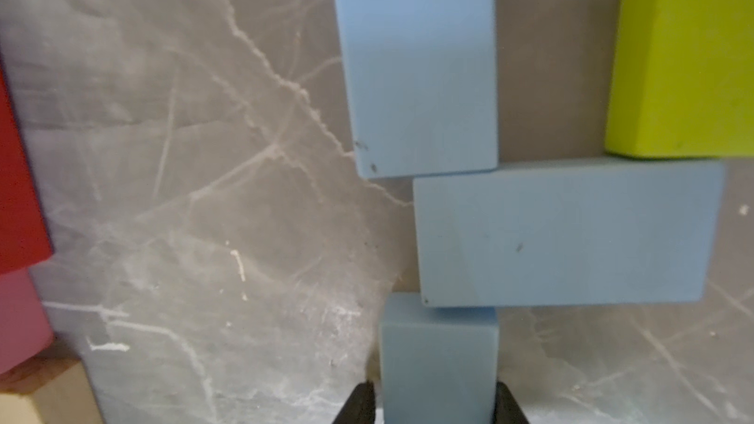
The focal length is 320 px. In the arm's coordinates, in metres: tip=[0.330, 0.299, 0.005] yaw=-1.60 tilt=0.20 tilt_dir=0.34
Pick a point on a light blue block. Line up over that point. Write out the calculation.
Light blue block: pixel (440, 376)
Spot straight below the gripper: (425, 401)
Offset right in the image: about 0.004 m
Offset up in the image: about 0.020 m
Image right, in the arm's axes = (cos(yaw), sin(yaw)) = (cos(-1.60), sin(-1.60)) = (-0.029, -1.000)
Image up, in the arm's axes = (-sin(yaw), cos(yaw)) = (1.000, -0.029)
Move = offset right * image right + offset up * image up = 0.004 * (-0.029, -1.000) + 0.020 * (1.000, -0.029) = (0.020, -0.005) m
New position = tip + move = (0.330, 0.299) + (0.020, -0.005) = (0.350, 0.294) m
Length of the move = sqrt(0.020^2 + (-0.005)^2) = 0.021 m
Lined up before moving (within 0.02 m)? 0.021 >= 0.02, so no
